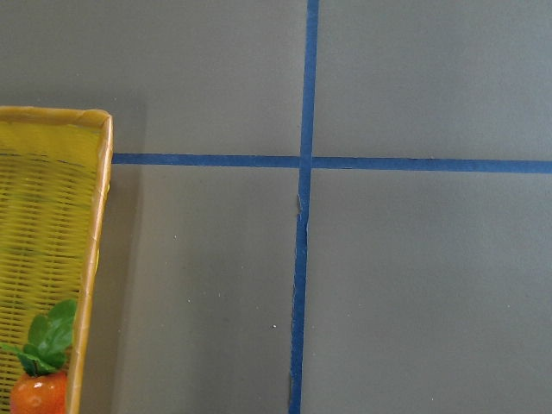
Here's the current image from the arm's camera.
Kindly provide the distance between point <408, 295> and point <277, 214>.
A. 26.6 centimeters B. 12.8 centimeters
B.
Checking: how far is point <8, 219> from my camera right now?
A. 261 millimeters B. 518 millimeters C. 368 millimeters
C.
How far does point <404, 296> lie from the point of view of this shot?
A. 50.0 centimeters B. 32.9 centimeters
B.
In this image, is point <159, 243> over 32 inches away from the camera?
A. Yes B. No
B.
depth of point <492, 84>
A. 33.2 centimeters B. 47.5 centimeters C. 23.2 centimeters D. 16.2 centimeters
A.
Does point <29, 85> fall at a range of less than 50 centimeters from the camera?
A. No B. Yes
B.
